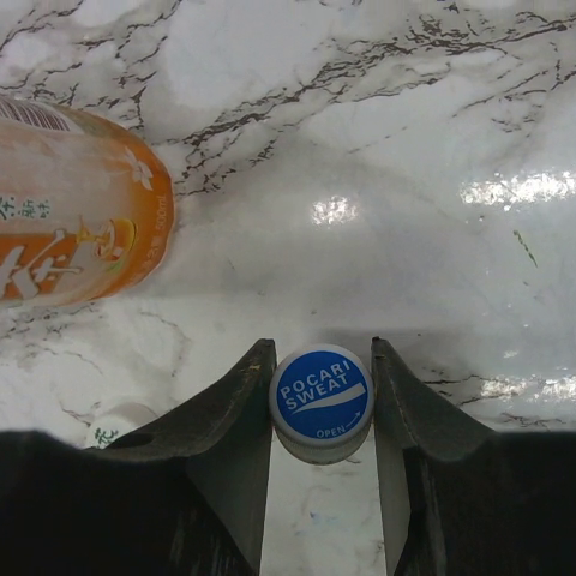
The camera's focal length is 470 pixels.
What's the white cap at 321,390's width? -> roughly 2.7 centimeters
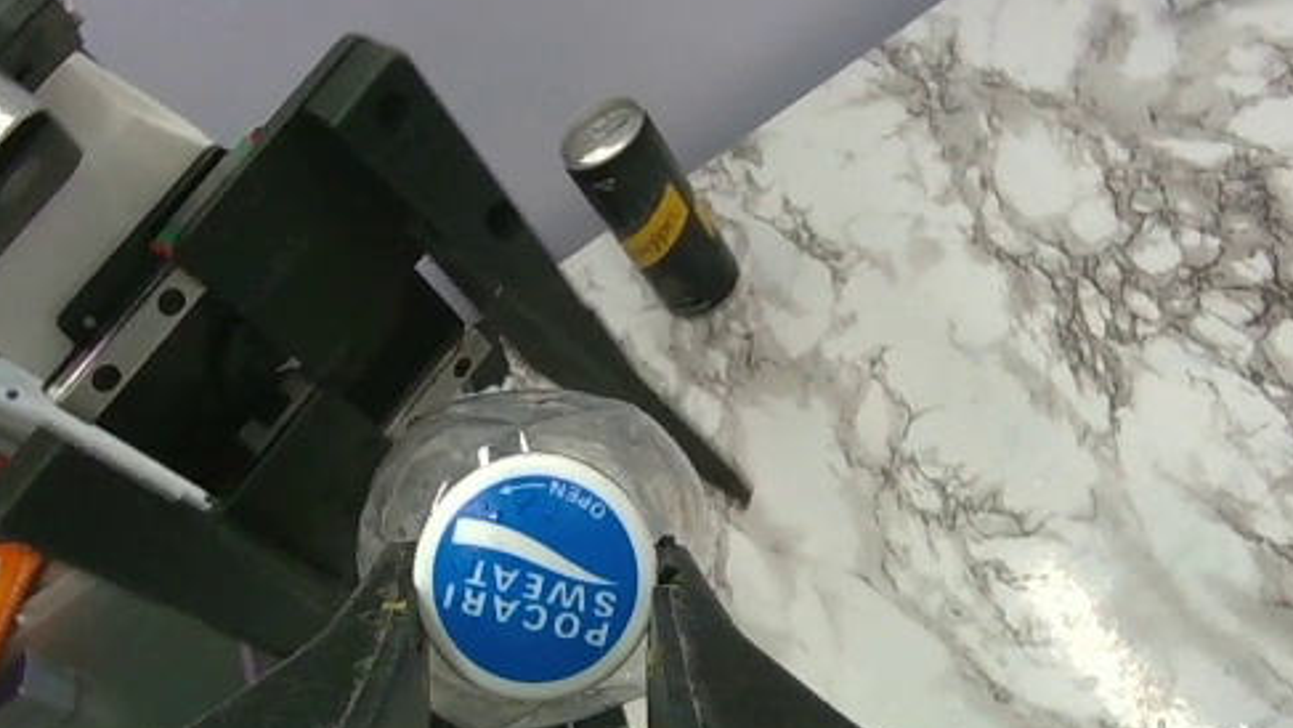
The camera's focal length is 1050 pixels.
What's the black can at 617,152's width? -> roughly 5.3 centimeters
